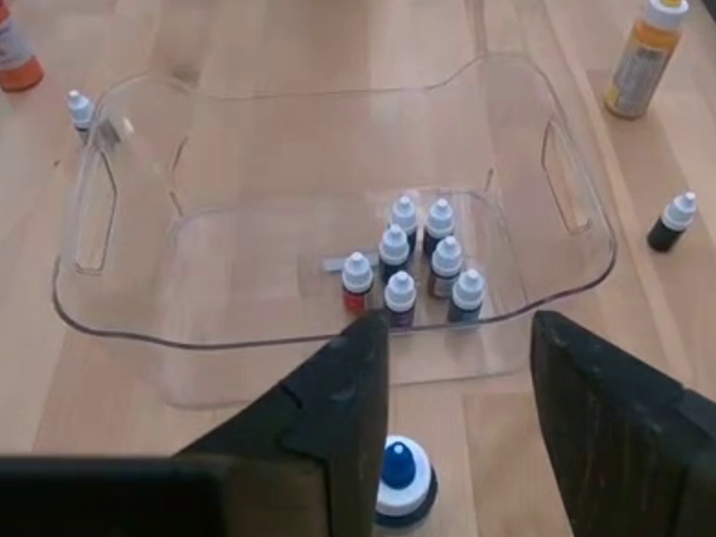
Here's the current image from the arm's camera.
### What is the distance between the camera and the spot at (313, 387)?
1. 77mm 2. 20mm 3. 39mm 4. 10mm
1. 77mm

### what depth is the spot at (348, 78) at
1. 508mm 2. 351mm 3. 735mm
1. 508mm

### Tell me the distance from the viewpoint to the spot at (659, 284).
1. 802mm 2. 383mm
2. 383mm

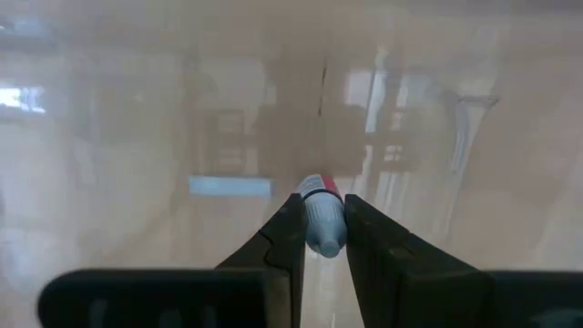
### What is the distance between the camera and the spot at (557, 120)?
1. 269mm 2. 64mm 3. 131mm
3. 131mm

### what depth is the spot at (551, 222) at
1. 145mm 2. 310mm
1. 145mm

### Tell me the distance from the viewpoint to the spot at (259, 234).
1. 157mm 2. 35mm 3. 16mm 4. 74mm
4. 74mm

